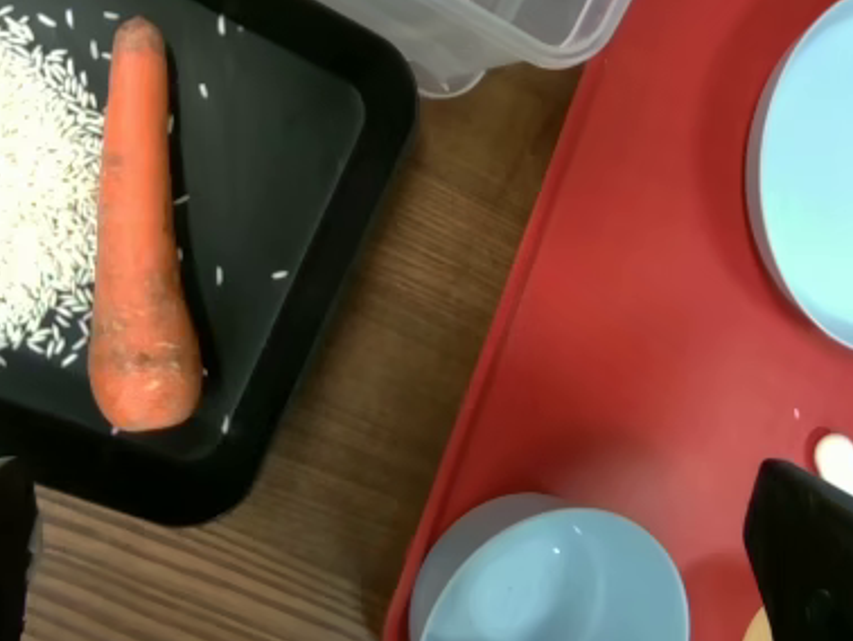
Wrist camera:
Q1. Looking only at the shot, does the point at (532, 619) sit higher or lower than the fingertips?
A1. lower

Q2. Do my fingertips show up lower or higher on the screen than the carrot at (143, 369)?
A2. lower

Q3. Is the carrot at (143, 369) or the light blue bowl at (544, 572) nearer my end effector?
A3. the carrot

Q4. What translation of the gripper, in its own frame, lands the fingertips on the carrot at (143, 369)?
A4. left: 8.5 cm, down: 7.5 cm and forward: 13.0 cm

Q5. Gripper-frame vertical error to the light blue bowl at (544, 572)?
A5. down: 20.9 cm

